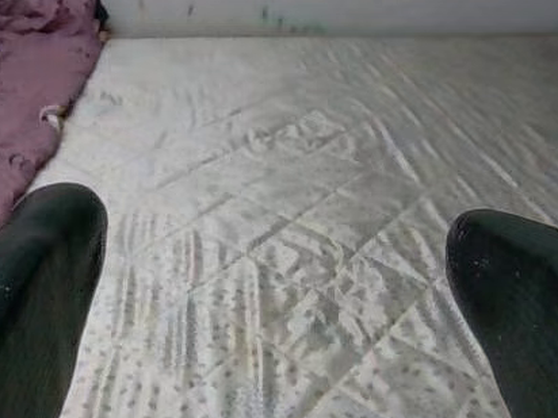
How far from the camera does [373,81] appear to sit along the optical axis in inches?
45.60

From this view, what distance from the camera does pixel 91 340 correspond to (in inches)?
21.61

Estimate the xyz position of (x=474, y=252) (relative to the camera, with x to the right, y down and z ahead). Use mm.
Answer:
(33, 7, 97)

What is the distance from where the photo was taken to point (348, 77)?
1175 mm

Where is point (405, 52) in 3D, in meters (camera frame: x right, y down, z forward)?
(0.305, -0.381, 1.335)

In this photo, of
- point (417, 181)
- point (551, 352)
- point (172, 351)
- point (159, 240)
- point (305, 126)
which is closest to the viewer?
point (551, 352)

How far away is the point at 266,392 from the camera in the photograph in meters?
0.51

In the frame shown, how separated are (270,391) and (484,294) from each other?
1.471ft

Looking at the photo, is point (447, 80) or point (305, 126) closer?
point (305, 126)

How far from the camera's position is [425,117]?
102.7 centimetres

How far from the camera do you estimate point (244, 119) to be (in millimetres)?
982

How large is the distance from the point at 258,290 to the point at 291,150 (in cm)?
33.3

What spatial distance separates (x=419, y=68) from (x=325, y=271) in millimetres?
749

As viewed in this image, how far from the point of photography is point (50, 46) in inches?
45.62

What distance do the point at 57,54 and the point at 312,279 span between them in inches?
32.18

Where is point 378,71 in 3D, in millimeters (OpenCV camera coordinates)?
(218, -305, 1214)

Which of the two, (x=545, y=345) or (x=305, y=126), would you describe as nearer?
(x=545, y=345)

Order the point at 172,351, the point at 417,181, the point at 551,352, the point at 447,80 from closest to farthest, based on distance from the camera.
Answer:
1. the point at 551,352
2. the point at 172,351
3. the point at 417,181
4. the point at 447,80

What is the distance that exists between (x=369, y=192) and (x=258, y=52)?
623mm

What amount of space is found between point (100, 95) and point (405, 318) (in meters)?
0.74

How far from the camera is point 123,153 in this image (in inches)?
33.93

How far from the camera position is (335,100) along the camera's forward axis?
106.8 cm

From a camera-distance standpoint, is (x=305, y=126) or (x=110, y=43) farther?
(x=110, y=43)
